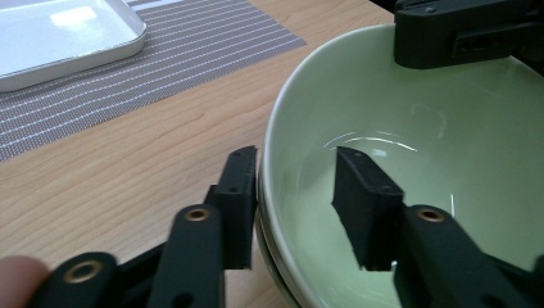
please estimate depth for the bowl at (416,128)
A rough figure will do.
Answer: approx. 0.16 meters
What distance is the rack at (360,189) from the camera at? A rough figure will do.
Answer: not in view
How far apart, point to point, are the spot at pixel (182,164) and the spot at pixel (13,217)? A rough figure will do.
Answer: approx. 0.10 meters
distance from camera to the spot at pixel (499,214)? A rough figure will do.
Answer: approx. 0.14 meters
